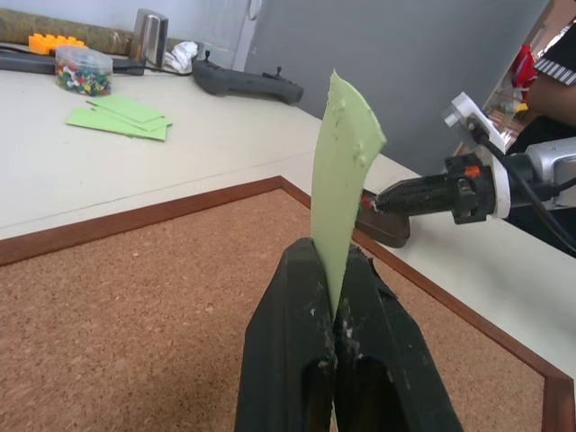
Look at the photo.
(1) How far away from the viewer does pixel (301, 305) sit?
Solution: It's 2.5 inches away.
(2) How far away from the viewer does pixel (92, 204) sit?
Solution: It's 9.7 inches away.
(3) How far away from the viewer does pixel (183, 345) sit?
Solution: It's 6.9 inches away.
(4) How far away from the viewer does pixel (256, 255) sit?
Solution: It's 9.8 inches away.
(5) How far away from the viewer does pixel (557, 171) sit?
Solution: It's 11.5 inches away.
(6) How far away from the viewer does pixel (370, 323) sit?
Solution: It's 2.4 inches away.
